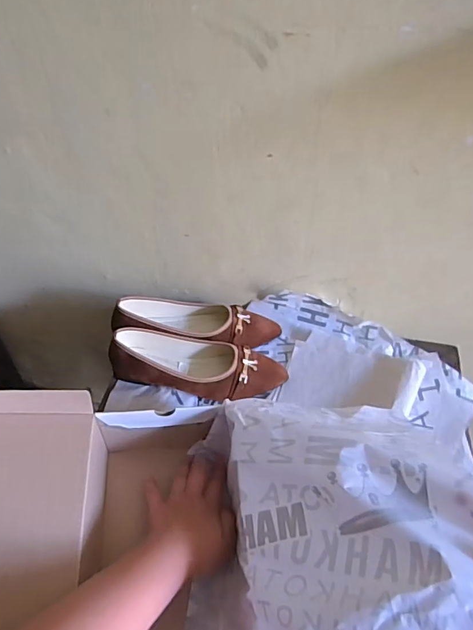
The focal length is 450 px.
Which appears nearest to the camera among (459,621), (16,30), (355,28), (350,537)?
(459,621)

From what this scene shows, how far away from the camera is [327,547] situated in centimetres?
37.0

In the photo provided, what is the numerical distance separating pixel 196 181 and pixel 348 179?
188 mm

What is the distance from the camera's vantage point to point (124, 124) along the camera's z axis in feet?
1.855

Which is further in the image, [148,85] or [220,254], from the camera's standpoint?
[220,254]

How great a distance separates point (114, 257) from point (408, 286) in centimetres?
43.8

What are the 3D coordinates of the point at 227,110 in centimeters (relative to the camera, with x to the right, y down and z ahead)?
(-1.4, -23.0, 53.5)

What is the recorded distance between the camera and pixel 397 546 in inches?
13.69

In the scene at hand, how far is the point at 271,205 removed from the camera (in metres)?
0.592

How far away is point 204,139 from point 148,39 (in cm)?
11.6

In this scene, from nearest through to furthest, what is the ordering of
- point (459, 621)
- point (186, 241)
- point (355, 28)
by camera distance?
point (459, 621) < point (355, 28) < point (186, 241)

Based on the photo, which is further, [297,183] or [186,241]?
[186,241]

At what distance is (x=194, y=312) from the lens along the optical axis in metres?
0.704

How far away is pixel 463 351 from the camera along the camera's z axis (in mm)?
700

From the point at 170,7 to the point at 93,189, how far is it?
0.248 m

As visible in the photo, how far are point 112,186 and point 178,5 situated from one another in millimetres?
231

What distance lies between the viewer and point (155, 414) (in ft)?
1.653

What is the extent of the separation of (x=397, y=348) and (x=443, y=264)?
130mm

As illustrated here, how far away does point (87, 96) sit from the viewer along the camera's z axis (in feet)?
1.802

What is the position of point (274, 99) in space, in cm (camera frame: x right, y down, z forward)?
(3.8, -23.1, 51.6)

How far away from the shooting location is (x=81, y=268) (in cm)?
74.7

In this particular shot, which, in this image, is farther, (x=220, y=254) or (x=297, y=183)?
(x=220, y=254)

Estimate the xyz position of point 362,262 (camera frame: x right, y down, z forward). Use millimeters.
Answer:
(167, -68, 642)
